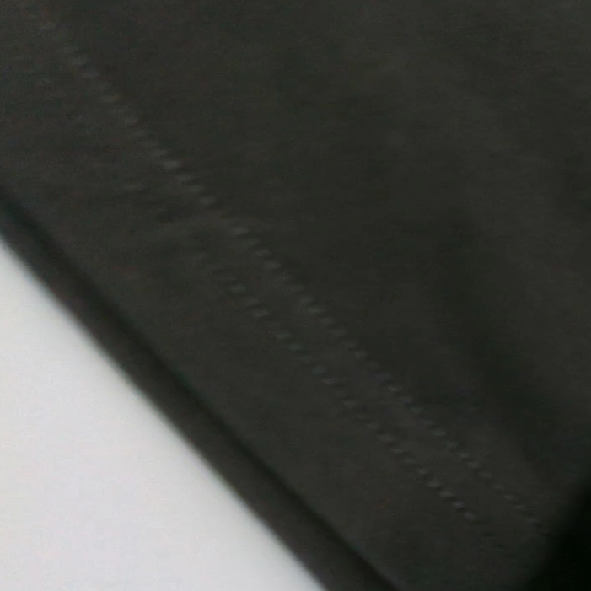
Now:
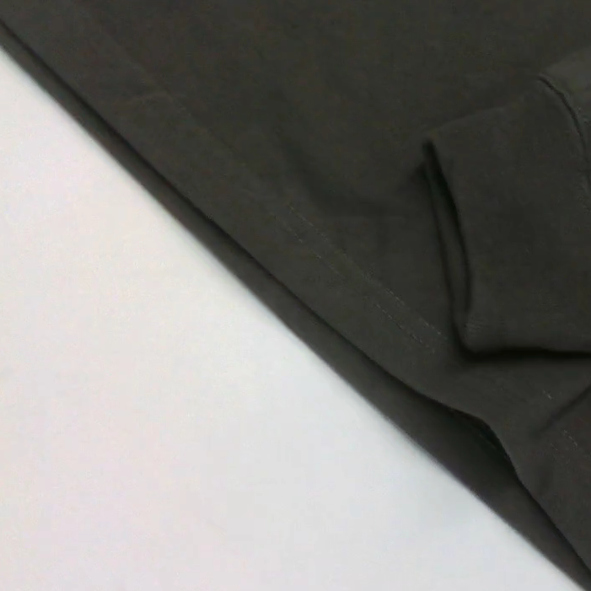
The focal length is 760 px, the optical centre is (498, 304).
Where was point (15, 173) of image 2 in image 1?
out of view
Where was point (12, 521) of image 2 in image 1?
out of view
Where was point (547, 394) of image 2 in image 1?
out of view
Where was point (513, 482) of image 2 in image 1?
out of view
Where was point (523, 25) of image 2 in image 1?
out of view
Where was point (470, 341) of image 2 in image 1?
out of view
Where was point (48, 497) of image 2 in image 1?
out of view
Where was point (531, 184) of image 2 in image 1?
out of view
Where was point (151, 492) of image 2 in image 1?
out of view
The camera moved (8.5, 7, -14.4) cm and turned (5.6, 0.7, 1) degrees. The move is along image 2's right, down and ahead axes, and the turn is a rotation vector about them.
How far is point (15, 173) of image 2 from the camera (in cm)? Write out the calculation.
Match in image 1: out of view, so can't triangulate
Depth ≈ 26.6 cm
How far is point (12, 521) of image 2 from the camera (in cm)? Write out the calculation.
Match in image 1: out of view, so can't triangulate
Depth ≈ 24.4 cm
